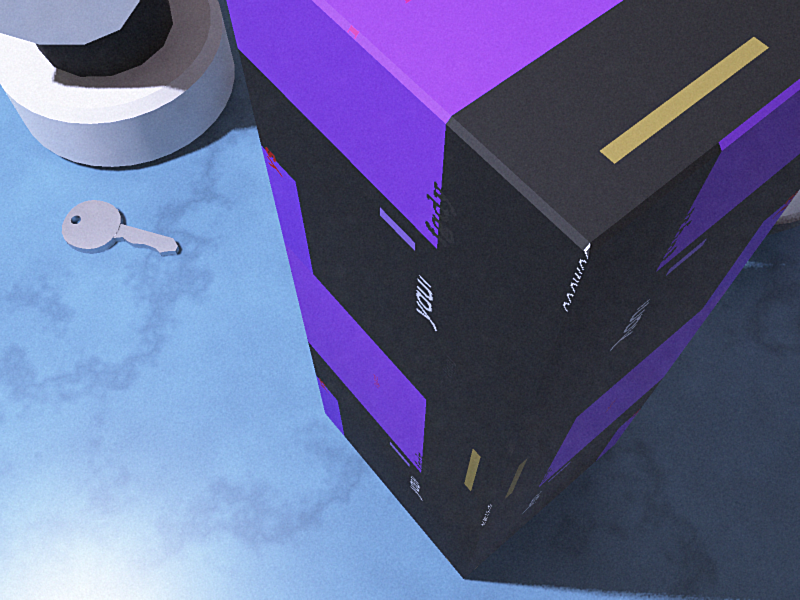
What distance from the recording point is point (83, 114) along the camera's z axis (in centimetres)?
31.7

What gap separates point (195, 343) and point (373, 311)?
0.159m

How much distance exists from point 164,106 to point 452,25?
244 millimetres

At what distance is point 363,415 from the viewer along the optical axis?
243 millimetres

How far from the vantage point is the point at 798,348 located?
0.309 m

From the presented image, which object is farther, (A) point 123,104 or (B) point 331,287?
(A) point 123,104

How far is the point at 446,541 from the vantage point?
0.256m

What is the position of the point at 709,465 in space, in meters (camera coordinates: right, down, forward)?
(0.106, 0.057, 0.289)

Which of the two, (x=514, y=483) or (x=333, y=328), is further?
(x=333, y=328)

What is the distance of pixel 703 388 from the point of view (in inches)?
11.89

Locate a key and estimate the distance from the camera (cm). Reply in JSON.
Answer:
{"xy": [108, 230], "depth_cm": 32.9}

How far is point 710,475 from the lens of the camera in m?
0.288

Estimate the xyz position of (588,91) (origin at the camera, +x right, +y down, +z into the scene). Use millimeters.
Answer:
(22, -24, 98)

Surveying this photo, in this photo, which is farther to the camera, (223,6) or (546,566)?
(223,6)

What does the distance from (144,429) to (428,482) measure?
12.0cm

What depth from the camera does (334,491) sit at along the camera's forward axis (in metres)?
0.285

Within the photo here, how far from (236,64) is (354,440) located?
0.606 ft

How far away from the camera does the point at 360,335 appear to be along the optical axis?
18.9cm
